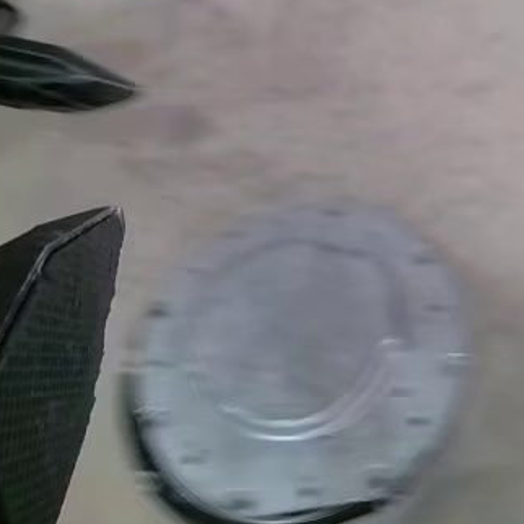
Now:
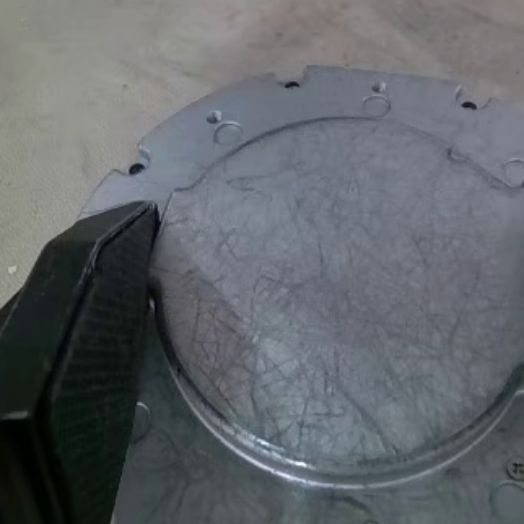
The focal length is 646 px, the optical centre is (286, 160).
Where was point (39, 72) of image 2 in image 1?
hidden
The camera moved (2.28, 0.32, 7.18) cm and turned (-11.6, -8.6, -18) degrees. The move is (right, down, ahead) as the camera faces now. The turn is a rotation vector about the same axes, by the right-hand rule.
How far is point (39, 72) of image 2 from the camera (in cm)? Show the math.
Same point in image 1: hidden, so can't triangulate
Depth by eye ≈ 16.8 cm
